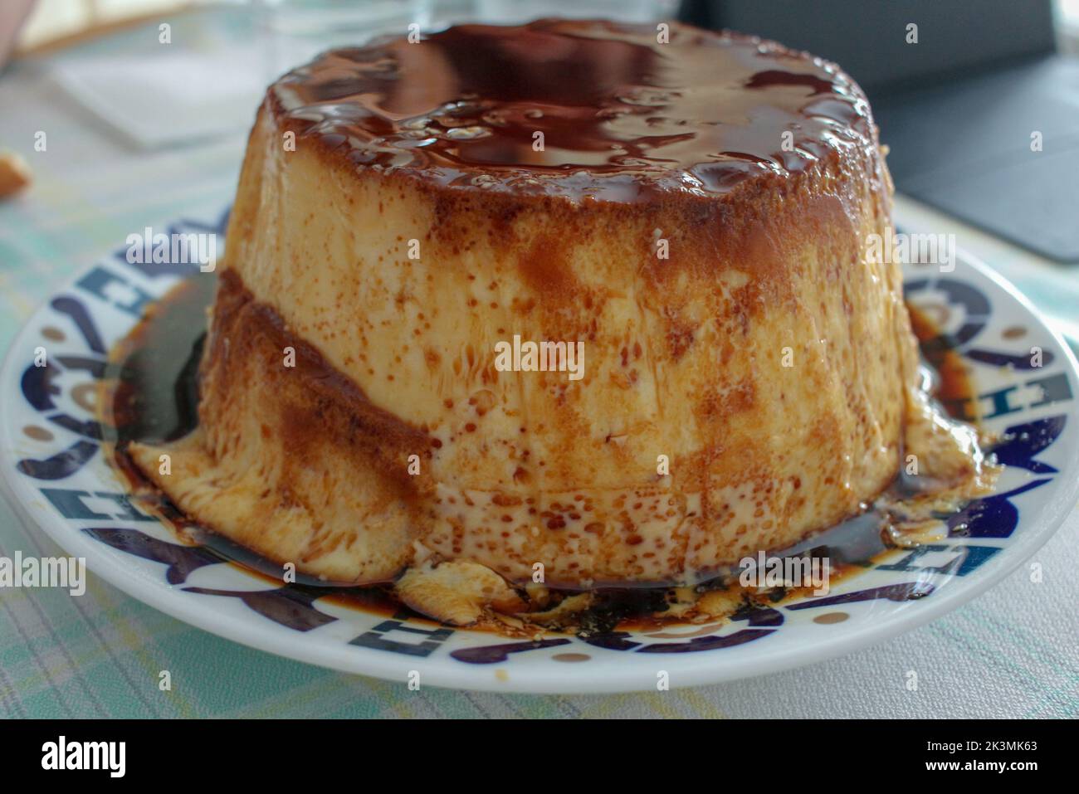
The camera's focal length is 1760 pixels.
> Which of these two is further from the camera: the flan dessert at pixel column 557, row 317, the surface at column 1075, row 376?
surface at column 1075, row 376
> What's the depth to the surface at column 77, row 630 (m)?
0.397
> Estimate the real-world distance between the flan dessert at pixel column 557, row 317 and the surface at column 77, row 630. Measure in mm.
129
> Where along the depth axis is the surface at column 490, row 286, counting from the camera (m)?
0.390
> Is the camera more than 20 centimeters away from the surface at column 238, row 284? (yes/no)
Yes
